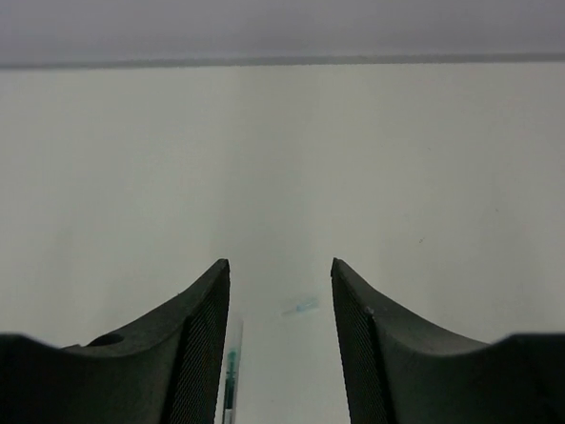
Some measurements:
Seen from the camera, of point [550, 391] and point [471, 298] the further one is point [471, 298].
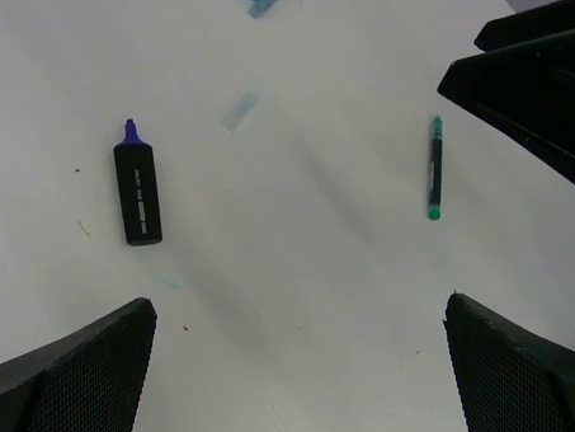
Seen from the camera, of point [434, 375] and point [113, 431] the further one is point [434, 375].
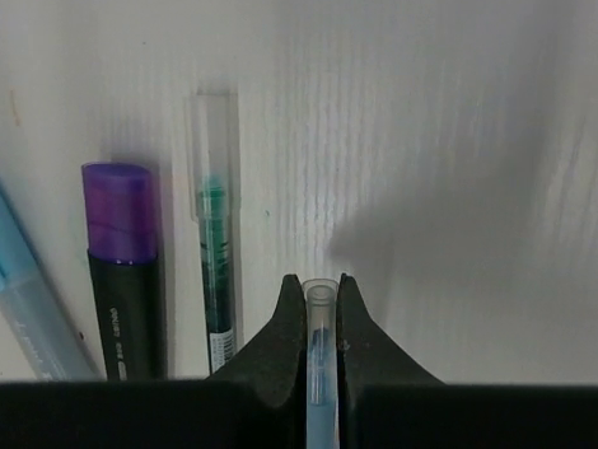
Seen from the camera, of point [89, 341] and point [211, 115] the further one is point [89, 341].
